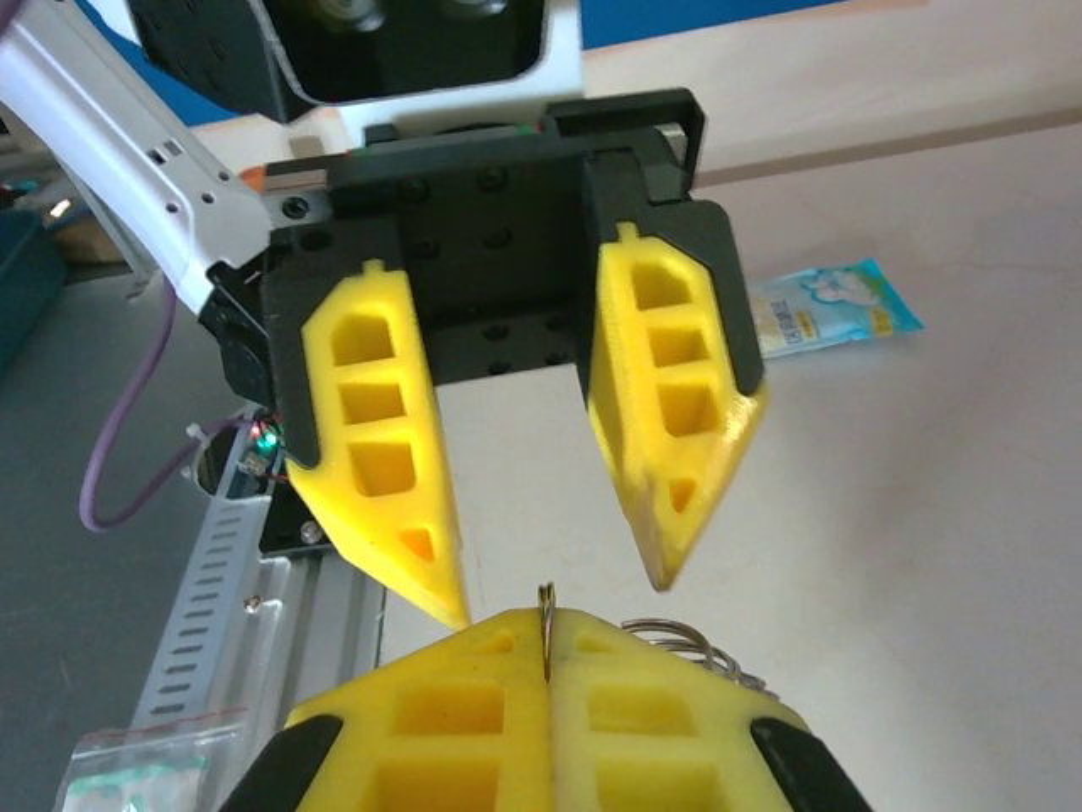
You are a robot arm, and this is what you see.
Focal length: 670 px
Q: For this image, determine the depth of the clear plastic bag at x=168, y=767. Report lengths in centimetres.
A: 32
